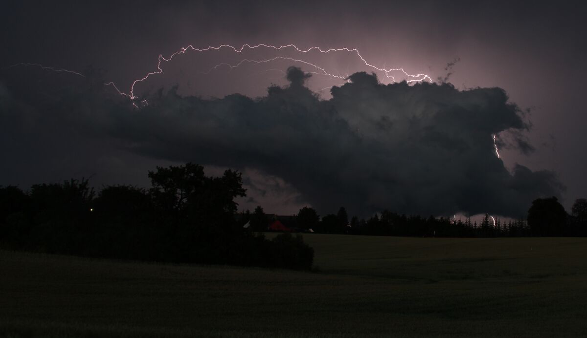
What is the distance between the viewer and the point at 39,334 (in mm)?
9914

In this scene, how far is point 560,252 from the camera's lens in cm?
5394

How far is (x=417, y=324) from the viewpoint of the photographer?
17.1 m

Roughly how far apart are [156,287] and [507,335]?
48.8ft

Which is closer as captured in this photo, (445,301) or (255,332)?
(255,332)

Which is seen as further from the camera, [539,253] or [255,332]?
[539,253]

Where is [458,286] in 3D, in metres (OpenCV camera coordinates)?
(8.63, 6.17, 27.97)

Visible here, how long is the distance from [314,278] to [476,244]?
44.8 m

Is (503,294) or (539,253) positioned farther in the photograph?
(539,253)

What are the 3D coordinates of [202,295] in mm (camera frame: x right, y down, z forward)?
(-3684, 5126, 21609)

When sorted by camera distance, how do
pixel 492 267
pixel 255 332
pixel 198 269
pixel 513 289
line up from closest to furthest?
pixel 255 332
pixel 513 289
pixel 198 269
pixel 492 267

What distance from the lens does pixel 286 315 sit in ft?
58.5

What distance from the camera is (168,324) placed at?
14.8 m

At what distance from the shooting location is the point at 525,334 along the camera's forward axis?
14.9m

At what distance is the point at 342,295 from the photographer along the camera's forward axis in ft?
76.7

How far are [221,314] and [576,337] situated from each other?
10.4 metres

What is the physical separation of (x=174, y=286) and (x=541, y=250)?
47.0 meters

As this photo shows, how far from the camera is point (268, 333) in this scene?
12.6m

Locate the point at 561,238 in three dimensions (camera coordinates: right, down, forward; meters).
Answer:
(37.97, 9.88, 75.88)

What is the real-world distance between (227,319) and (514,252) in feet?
160

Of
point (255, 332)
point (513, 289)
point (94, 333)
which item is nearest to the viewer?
point (94, 333)

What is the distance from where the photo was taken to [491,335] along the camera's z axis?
1475cm

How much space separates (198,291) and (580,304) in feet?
50.4
